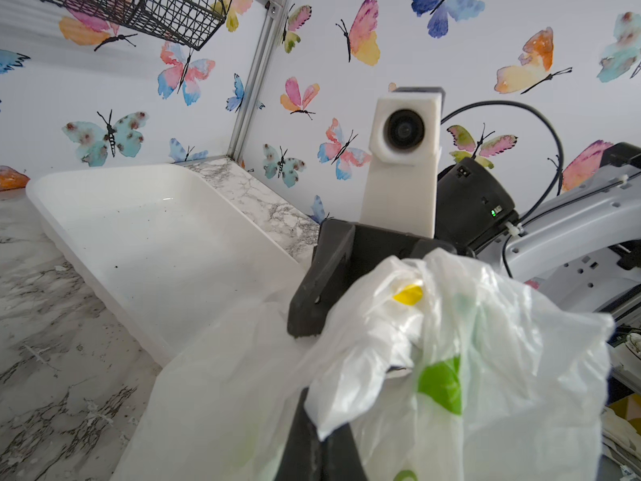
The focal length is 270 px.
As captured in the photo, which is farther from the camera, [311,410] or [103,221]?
[103,221]

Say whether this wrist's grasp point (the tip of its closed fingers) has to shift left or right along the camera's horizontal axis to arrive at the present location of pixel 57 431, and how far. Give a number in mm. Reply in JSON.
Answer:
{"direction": "left", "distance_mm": 238}

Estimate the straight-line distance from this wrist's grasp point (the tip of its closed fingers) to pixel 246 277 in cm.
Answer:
41.0

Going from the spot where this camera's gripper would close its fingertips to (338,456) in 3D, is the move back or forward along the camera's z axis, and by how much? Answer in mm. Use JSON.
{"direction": "back", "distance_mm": 31}

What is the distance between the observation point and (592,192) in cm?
27.0

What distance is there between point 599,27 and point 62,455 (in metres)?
0.98

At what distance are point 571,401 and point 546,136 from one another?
71.9cm

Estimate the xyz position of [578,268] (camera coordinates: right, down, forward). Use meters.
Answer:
(0.283, 0.029, 0.303)

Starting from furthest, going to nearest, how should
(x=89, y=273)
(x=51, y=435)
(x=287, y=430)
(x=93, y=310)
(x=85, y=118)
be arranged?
(x=85, y=118) > (x=93, y=310) > (x=89, y=273) > (x=51, y=435) > (x=287, y=430)

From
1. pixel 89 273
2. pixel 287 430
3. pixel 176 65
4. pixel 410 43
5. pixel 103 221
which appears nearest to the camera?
pixel 287 430

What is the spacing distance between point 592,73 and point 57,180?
942mm

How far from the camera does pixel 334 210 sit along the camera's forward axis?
83.8cm

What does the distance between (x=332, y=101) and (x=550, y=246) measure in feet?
2.06

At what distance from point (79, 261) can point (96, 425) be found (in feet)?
0.54

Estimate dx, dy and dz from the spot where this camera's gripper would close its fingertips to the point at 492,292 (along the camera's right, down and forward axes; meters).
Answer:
(0.062, -0.035, 0.001)

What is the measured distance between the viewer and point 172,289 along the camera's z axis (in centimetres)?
39.1

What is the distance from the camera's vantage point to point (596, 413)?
0.09 meters

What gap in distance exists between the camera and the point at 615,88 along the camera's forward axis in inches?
21.51

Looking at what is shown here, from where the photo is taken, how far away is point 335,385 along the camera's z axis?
2.90 inches

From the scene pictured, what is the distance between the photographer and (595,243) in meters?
0.25

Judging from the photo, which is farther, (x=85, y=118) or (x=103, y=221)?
(x=85, y=118)

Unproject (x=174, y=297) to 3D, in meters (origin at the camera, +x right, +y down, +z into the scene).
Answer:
(-0.212, 0.078, 0.383)

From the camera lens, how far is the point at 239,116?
0.80 meters

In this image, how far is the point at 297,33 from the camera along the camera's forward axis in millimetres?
708

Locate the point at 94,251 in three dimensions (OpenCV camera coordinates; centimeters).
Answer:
(-32.0, 1.5, 37.3)

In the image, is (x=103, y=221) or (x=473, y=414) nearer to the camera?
(x=473, y=414)

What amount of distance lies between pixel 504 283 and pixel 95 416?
359 millimetres
